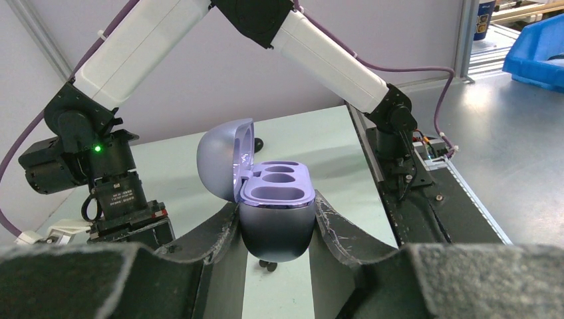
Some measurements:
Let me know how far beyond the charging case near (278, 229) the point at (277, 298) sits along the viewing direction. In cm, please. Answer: Estimated 27.5cm.
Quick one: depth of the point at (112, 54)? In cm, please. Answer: The point at (112, 54) sits about 31.9cm away.
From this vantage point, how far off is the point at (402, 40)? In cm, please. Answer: About 71.2cm.
